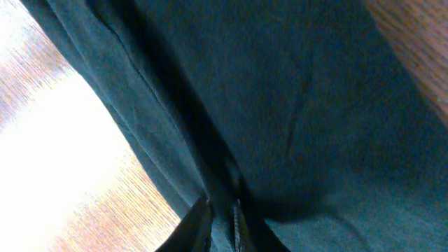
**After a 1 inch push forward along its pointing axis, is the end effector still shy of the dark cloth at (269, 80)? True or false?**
false

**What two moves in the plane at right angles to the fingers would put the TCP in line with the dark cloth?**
Translate 0.7 inches to the right and 2.0 inches up.

